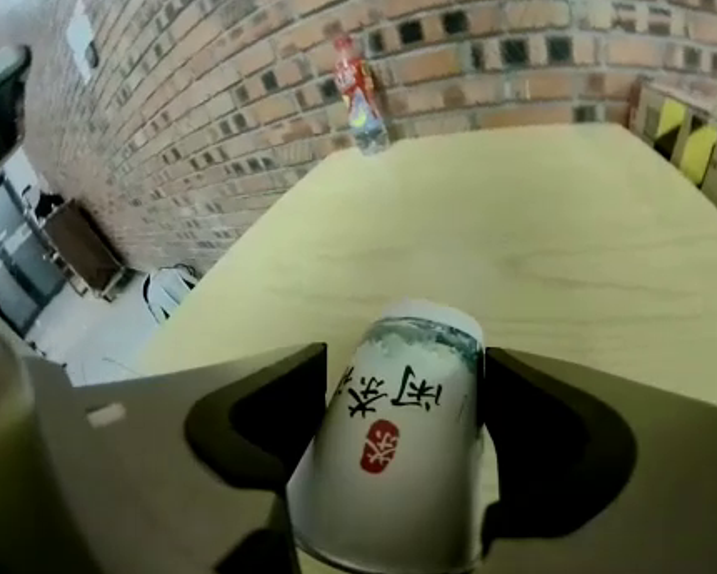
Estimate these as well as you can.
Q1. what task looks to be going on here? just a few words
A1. picking up or placing a cup

Q2. Please identify which of pixel (259, 224) and pixel (175, 197) is nearest the camera.
A2. pixel (259, 224)

Q3. camera-to-pixel (245, 222) minus camera-to-spot seen at (609, 232)? No need to be exact.
A3. 0.69 metres

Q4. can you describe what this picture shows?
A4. a gripper holds a white paper cup with dark chinese characters and a red stamp over a pale wooden table, with a red-labelled bottle near a brick wall behind.

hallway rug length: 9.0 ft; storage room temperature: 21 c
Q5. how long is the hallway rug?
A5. the hallway rug is 9.0 ft long.

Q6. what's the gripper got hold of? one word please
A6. cup

Q7. distance from pixel (175, 197) to the spot seen at (609, 232)? No need to be exact.
A7. 1.25 metres

Q8. Distance from camera to pixel (612, 354): does it exceed 0.2 metres? Answer yes or no.
A8. no

